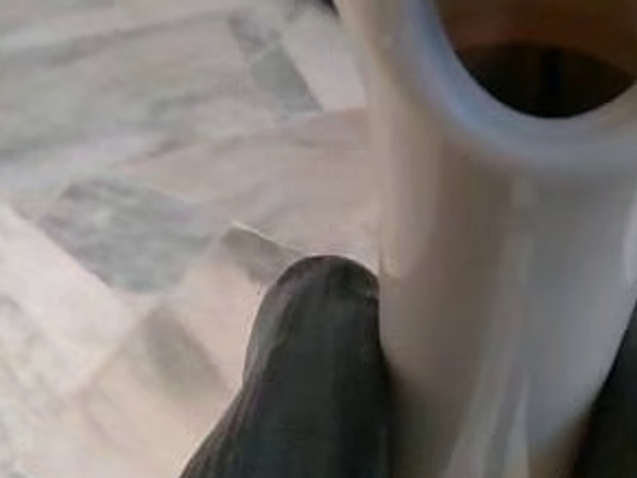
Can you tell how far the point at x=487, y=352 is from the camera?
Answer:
Somewhere near 2.7 in.
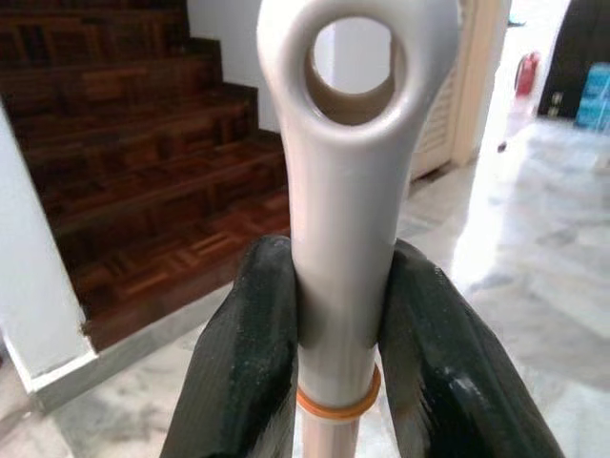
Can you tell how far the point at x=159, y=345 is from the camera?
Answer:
Somewhere near 40.8 in.
